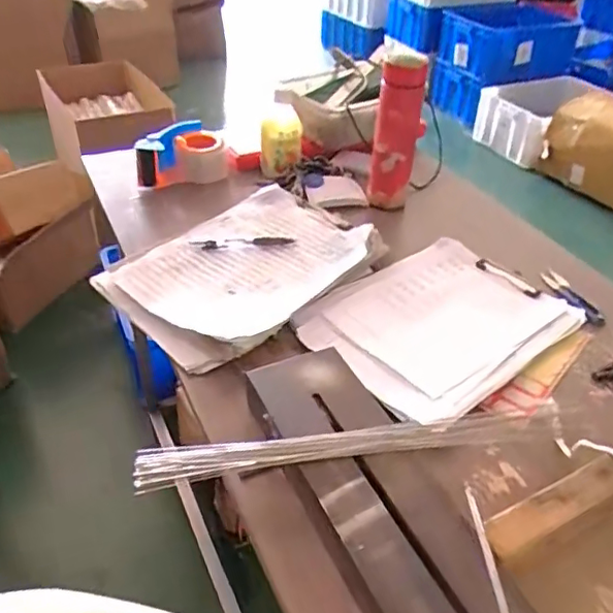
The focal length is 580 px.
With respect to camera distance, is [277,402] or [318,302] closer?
[277,402]

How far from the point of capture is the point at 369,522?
457 mm

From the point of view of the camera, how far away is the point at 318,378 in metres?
0.581

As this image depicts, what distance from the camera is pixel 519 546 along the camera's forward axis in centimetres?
44.4

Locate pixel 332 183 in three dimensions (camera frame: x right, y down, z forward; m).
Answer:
(0.041, -0.192, 0.906)

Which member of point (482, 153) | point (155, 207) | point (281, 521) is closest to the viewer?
point (281, 521)

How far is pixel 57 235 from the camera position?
1.533m

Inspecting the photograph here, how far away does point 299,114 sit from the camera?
35.93 inches

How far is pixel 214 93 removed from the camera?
227.1 centimetres

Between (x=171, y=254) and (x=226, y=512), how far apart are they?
61.2 centimetres

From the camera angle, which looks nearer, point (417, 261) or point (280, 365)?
point (280, 365)

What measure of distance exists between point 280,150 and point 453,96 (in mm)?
1693

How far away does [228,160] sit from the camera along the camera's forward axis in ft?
3.114

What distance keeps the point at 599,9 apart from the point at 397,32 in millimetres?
832

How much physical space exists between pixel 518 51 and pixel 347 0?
2.764 ft

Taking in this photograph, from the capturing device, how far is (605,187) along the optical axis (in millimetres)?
1986

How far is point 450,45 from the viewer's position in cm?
219.7

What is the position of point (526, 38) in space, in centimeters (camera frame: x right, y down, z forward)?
(82.5, -100.2, 218.0)

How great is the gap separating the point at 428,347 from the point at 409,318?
0.052 metres

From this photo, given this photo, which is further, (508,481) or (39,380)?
(39,380)

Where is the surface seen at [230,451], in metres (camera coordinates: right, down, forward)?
(-0.065, 0.123, 0.496)

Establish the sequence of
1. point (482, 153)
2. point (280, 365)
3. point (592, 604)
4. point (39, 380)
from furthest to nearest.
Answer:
point (482, 153)
point (39, 380)
point (280, 365)
point (592, 604)

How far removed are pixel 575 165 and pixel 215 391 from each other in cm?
179.4
